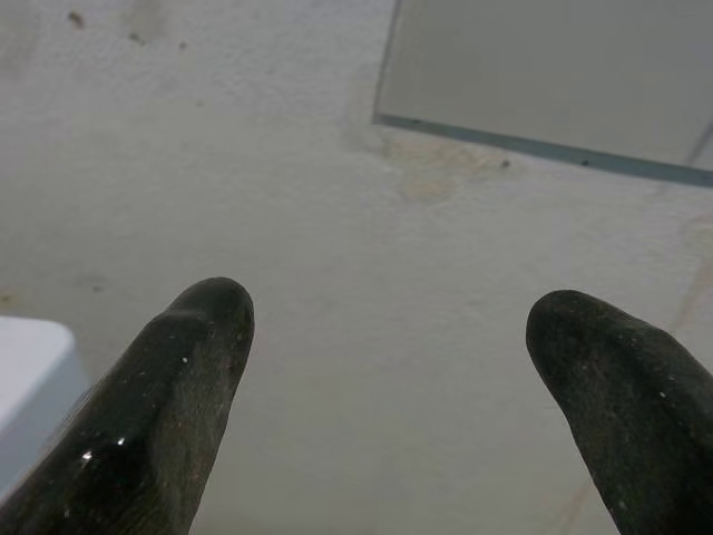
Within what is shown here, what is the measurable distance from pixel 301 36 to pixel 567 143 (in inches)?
7.16

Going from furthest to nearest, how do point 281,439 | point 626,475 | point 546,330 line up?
1. point 281,439
2. point 546,330
3. point 626,475

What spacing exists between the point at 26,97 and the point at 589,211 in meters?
0.388

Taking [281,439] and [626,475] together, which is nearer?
[626,475]

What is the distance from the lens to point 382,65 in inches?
10.88

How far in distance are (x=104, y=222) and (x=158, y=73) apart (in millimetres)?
121

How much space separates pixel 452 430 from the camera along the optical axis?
42.8cm

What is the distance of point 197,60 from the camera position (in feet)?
0.914

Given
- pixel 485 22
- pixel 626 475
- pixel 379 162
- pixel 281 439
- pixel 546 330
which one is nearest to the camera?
pixel 626 475

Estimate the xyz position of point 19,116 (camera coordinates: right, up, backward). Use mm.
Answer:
(-229, 97, -298)

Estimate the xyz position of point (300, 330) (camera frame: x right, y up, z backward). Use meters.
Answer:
(-0.053, -0.056, -0.375)

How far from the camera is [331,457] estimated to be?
17.64 inches

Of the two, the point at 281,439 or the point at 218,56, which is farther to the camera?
the point at 281,439

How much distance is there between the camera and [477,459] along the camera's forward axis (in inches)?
17.60

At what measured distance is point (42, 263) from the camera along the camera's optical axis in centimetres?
35.1

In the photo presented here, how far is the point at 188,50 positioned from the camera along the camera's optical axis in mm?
276

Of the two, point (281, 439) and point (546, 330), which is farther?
point (281, 439)

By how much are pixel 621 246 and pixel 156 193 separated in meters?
0.341

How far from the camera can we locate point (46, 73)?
0.284 m

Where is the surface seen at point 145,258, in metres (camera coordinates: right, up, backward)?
(-0.169, 0.004, -0.347)

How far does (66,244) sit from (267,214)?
0.161 meters

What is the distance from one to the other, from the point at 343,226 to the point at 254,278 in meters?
0.083

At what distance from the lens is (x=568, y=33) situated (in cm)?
26.4
